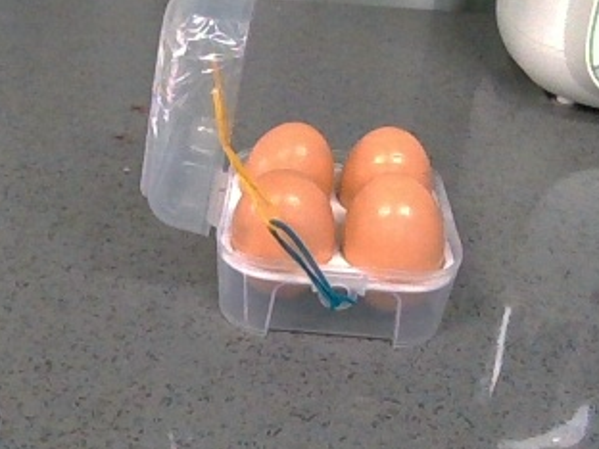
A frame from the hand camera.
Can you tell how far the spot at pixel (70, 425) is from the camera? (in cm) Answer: 27 centimetres.
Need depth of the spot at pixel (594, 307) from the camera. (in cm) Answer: 36 centimetres.
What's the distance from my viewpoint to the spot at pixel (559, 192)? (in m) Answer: 0.46 metres.
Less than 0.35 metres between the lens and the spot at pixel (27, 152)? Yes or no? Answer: No.
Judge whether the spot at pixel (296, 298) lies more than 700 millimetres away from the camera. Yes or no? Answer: No.
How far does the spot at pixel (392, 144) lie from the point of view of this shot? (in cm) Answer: 34 centimetres.
